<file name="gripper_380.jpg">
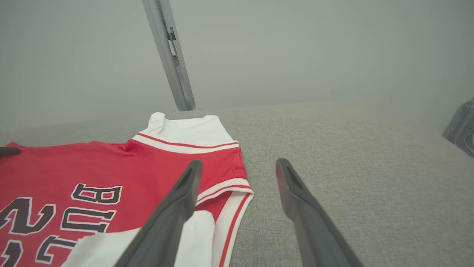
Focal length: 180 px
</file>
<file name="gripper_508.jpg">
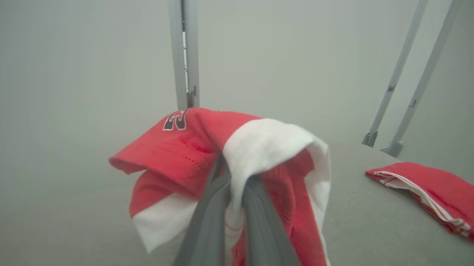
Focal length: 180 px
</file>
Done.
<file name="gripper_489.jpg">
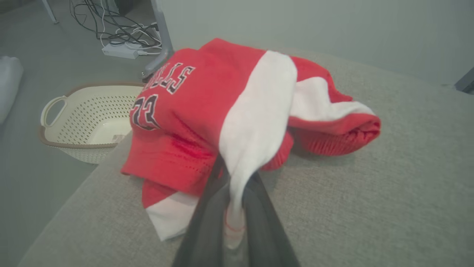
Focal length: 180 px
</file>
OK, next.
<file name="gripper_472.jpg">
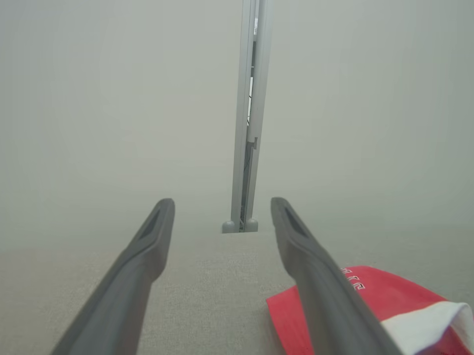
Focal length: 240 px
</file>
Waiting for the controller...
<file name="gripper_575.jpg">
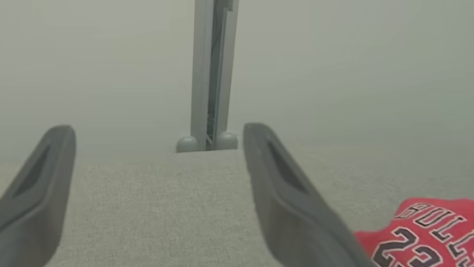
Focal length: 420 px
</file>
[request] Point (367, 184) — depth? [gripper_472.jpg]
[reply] about 78.5cm
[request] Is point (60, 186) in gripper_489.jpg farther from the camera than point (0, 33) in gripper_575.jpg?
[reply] no
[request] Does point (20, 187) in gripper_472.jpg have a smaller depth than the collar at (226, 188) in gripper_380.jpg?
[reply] no
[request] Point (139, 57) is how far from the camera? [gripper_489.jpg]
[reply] about 85.1cm
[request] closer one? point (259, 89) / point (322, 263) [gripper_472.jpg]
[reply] point (322, 263)
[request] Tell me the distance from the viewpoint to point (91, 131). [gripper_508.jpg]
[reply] about 51.1cm
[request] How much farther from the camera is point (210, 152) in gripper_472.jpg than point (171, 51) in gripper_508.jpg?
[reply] 16.2cm
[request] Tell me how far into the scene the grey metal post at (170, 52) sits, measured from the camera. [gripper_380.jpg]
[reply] about 58.1cm
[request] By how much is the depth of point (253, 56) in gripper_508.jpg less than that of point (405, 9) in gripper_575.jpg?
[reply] 15.3cm
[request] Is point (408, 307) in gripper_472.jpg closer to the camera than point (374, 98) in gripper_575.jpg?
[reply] yes
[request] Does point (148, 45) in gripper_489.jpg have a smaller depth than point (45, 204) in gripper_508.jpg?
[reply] no
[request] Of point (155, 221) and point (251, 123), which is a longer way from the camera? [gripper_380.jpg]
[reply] point (251, 123)
